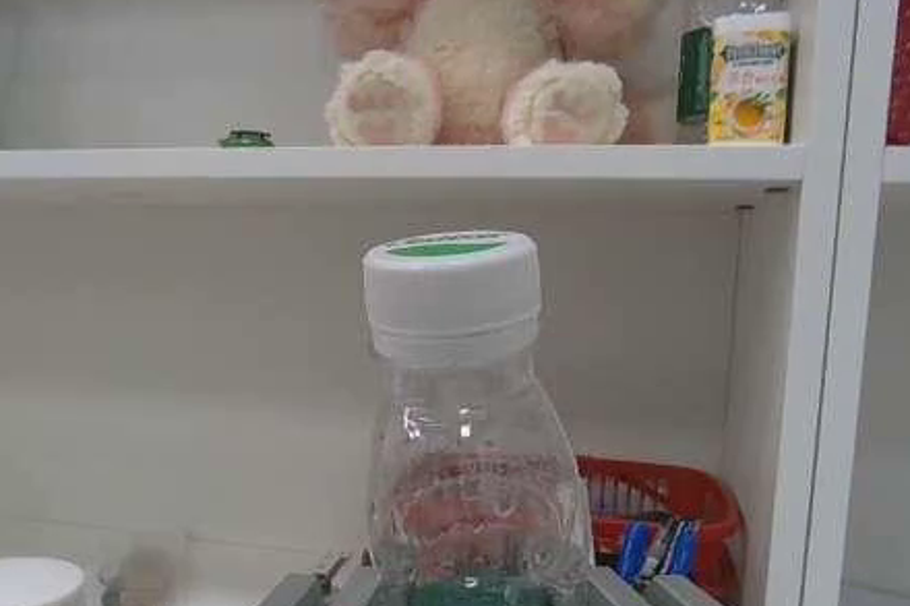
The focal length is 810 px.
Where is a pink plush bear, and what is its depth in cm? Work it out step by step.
Position in the image: (474, 50)
Endpoints: (329, 9), (656, 9)
Span in pixels = 656 − 329 = 327 px
Actual span ≈ 23.7 cm
Distance from the camera = focal length × actual span ÷ span in pixels = 810 × 23.7 ÷ 327 = 58.7 cm
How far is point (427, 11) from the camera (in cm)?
58.9
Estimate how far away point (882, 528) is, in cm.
66.8
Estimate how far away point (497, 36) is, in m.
0.56
